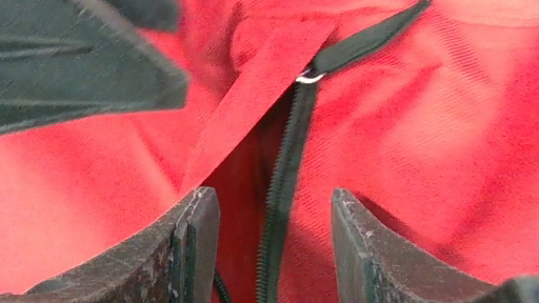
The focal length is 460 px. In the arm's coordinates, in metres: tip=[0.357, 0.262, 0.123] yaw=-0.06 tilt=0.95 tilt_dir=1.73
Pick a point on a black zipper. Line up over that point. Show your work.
Black zipper: at (282, 168)
Going straight down, the gripper lands at: (286, 194)
Error right in the image ≈ -0.002 m
Error up in the image ≈ 0.009 m
Image right, in the arm's axes = (cos(yaw), sin(yaw)) = (cos(-0.06), sin(-0.06)) = (0.998, -0.060)
Image up, in the arm's axes = (-sin(yaw), cos(yaw)) = (0.060, 0.998)
Move = error right * image right + error up * image up = -0.002 * (0.998, -0.060) + 0.009 * (0.060, 0.998) = (-0.001, 0.009) m
New position = tip + move = (0.357, 0.262) + (-0.001, 0.009) = (0.356, 0.271) m
Distance to move = sqrt((-0.001)^2 + 0.009^2) = 0.009 m
Lined up before the move (within 0.02 m)? 0.009 < 0.02, so yes
